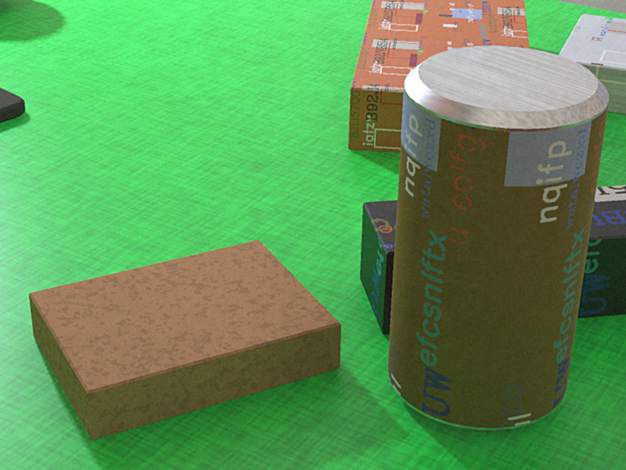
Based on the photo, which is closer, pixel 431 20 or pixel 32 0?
pixel 431 20

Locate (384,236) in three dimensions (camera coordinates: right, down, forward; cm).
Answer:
(2.8, 0.0, 46.6)

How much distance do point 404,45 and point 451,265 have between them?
0.301 meters

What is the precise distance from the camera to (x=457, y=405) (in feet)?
1.351

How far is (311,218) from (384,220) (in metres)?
0.087

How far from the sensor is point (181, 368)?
0.416 meters

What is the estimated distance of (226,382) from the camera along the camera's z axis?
428mm

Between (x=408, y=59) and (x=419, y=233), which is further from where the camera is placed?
(x=408, y=59)

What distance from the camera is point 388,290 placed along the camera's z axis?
463 millimetres

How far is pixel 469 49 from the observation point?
0.408 m

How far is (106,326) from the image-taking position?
436 millimetres

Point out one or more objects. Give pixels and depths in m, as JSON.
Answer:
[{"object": "can", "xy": [492, 233], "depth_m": 0.377}]

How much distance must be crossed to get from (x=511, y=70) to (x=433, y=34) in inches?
11.76

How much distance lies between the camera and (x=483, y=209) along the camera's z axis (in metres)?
0.374

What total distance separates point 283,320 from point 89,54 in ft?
1.178

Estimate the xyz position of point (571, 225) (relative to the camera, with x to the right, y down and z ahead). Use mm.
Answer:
(83, -3, 384)

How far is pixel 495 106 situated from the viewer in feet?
1.196

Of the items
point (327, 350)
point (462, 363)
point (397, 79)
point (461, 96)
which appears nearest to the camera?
point (461, 96)
